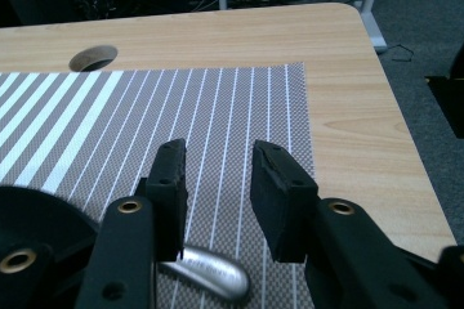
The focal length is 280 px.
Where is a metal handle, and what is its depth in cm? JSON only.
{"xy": [214, 273], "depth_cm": 12.3}
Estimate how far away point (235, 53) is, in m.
0.244
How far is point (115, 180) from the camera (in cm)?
17.2
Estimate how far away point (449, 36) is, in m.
1.262
